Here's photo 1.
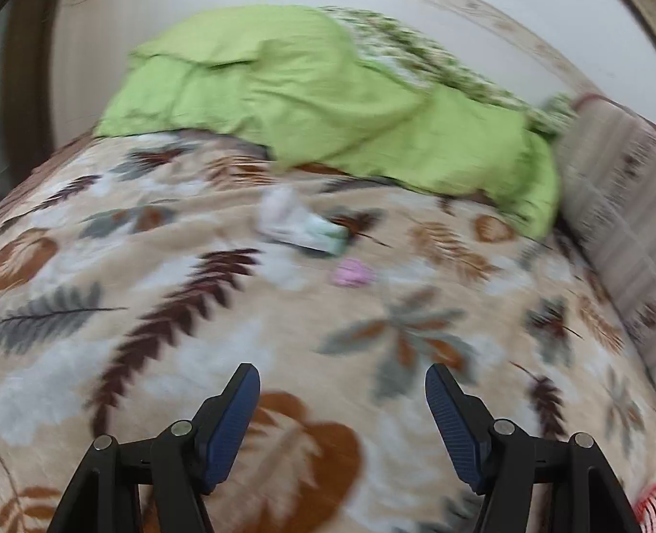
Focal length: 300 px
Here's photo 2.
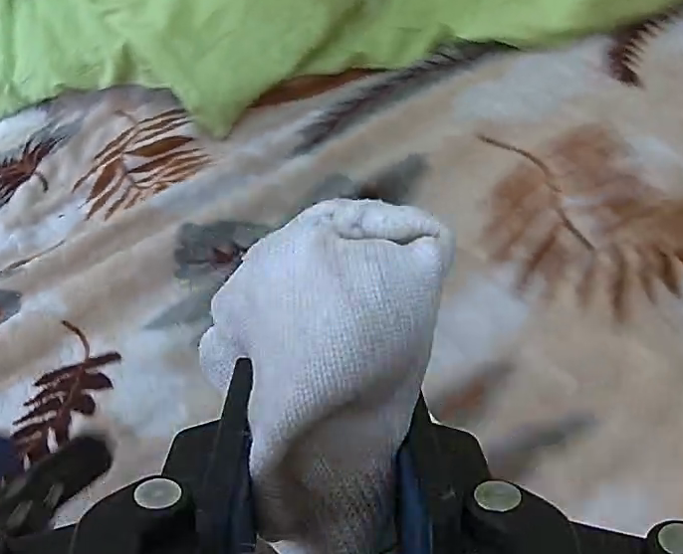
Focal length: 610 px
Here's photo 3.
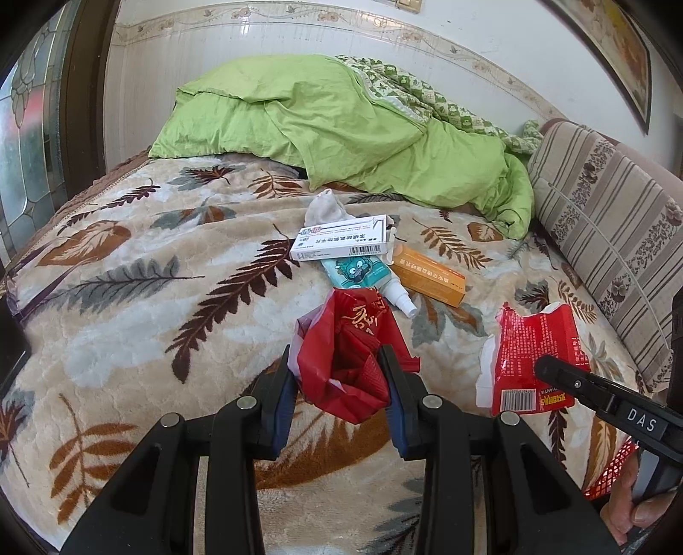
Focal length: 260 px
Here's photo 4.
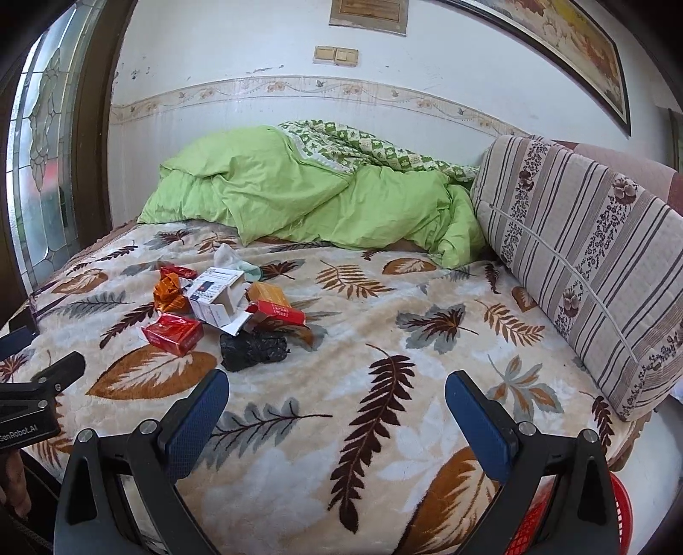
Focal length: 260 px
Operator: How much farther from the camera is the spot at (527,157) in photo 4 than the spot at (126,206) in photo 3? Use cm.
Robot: 12.3 centimetres.
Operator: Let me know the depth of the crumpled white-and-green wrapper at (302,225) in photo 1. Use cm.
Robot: 31.3 centimetres.
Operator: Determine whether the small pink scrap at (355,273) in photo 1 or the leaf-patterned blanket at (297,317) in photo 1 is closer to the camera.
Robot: The leaf-patterned blanket.
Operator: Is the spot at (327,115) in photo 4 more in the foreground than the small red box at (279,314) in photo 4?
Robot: No.
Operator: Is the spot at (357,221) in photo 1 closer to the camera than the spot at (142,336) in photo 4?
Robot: No.
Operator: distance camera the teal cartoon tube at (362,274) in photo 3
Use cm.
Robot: 27.7 centimetres.
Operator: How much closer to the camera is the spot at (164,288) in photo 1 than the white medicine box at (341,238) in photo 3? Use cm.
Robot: 4.6 centimetres.
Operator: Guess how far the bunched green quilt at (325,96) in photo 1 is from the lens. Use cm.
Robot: 45.3 centimetres.
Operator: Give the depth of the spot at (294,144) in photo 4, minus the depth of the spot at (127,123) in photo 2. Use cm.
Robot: 18.8 centimetres.
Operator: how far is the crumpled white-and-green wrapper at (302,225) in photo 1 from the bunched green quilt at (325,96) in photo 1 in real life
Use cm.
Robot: 28.9 centimetres.
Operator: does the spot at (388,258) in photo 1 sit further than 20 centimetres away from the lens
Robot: Yes.
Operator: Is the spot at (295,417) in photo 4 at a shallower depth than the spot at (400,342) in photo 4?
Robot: Yes.
